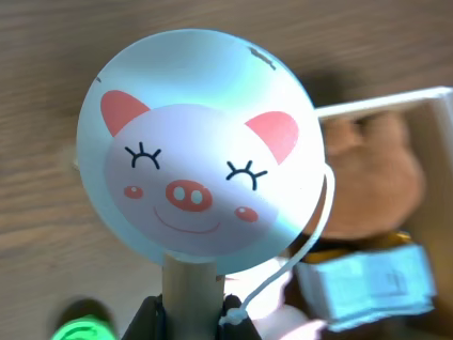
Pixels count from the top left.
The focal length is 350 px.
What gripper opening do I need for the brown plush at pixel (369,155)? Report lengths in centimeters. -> 6.4 cm.
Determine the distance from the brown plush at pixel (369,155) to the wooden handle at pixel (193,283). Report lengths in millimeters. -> 206 mm.
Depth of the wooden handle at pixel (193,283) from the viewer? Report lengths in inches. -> 3.1 in.
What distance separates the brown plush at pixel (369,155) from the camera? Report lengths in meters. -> 0.237 m.
